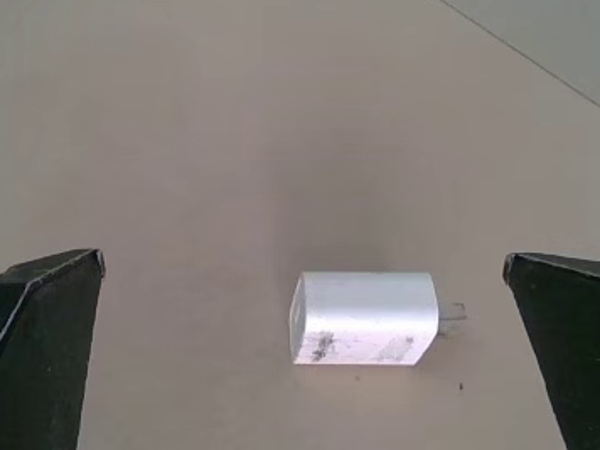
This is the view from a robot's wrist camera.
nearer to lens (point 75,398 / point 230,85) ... point 75,398
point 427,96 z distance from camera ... 338 millimeters
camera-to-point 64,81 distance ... 306 millimeters
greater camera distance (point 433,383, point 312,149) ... point 312,149
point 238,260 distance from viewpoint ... 271 millimeters
